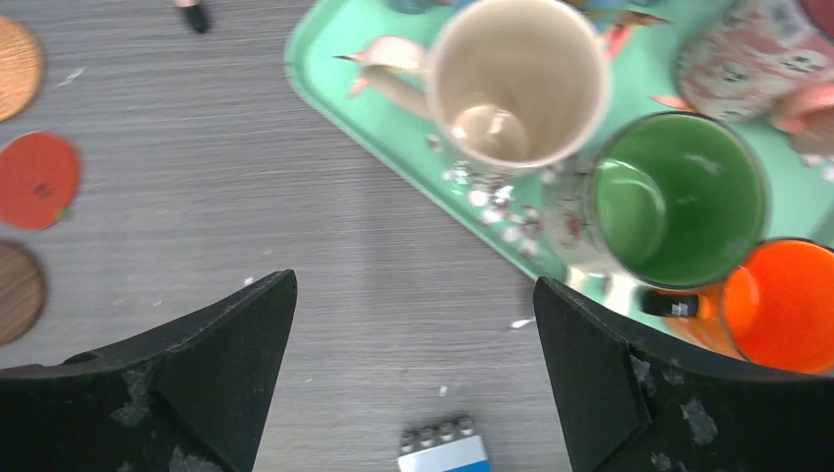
(1) How much does the wrist need to advance for the fingertips to be even with the grooved brown coaster near (22, 274)?
1. 11.9 centimetres 2. 6.9 centimetres 3. 20.5 centimetres 4. 4.0 centimetres
Solution: 1
(2) How far is the tray near (337, 29) beyond where the jaws currently end, along the gripper axis?
1. 58.8 centimetres 2. 28.7 centimetres
Solution: 2
(3) How much more forward travel do the fingers need to be level with the cream mug near (513, 69)?
1. 6.5 centimetres 2. 10.8 centimetres 3. 29.8 centimetres 4. 18.0 centimetres
Solution: 4
(4) How far left or right should I steer the arm to line up with the grooved brown coaster near (22, 274)?
1. 33.3 centimetres to the left 2. 33.3 centimetres to the right
Solution: 1
(5) How far are the fingers' ends from the handle near (391, 56)?
1. 30.4 centimetres 2. 6.9 centimetres 3. 14.5 centimetres 4. 64.1 centimetres
Solution: 3
(6) Find the left/right offset of the tray near (337, 29) relative to the tips of the gripper.
1. 6.8 centimetres to the right 2. 6.8 centimetres to the left
Solution: 2
